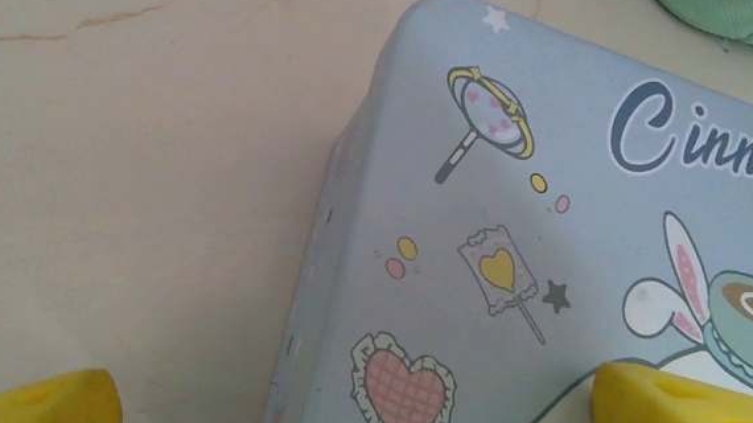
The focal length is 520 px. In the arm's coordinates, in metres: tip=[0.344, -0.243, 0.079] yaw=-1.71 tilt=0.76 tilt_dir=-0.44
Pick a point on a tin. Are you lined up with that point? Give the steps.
Tin: pixel (514, 320)
Where the gripper would land, going straight down: (351, 394)
Error right in the picture: about 0.027 m
Error up in the picture: about 0.012 m
Picture right, in the arm's axes = (cos(yaw), sin(yaw)) = (cos(-1.71), sin(-1.71)) = (-0.139, -0.990)
Picture up, in the arm's axes = (-sin(yaw), cos(yaw)) = (0.990, -0.139)
Move = error right * picture right + error up * picture up = 0.027 * (-0.139, -0.990) + 0.012 * (0.990, -0.139) = (0.008, -0.028) m
Goal = tip + move = (0.344, -0.243) + (0.008, -0.028) = (0.352, -0.271) m
Length of the move = sqrt(0.008^2 + (-0.028)^2) = 0.029 m
Lined up (within 0.02 m)? 0.029 >= 0.02, so no
